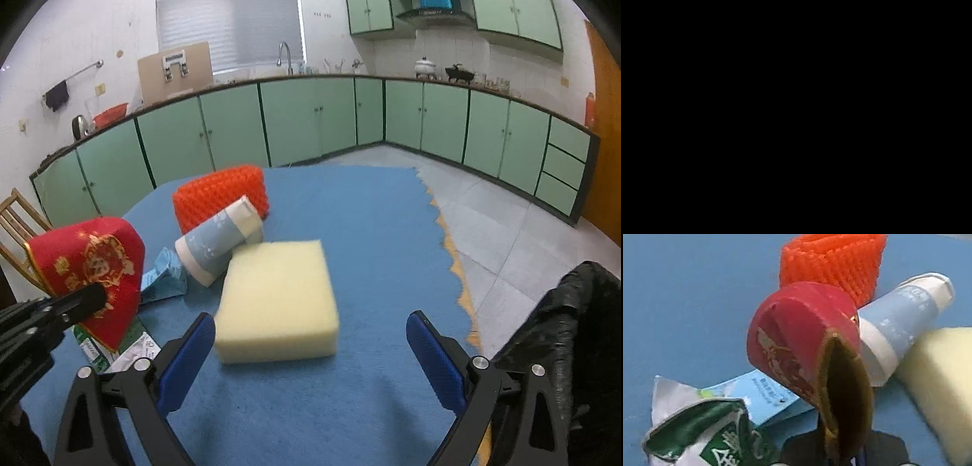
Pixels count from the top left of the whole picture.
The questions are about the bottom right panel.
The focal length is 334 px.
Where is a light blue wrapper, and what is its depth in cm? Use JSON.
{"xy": [759, 397], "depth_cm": 19.5}
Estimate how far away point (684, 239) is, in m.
0.38
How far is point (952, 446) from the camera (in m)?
0.18
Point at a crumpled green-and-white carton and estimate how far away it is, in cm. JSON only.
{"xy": [705, 451], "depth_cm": 13.3}
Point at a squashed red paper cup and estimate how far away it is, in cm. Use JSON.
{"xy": [803, 348], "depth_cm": 8.7}
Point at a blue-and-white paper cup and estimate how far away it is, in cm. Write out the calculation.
Pixel: (901, 320)
Endpoints: (874, 301), (918, 338)
Span in the image = √((918 - 874)² + (338 - 301)²) = 57 px
Physical span ≈ 3.6 cm
Depth = focal length × physical span / span in the image = 334 × 3.6 / 57 = 21.1 cm
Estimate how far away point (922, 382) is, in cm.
20.4
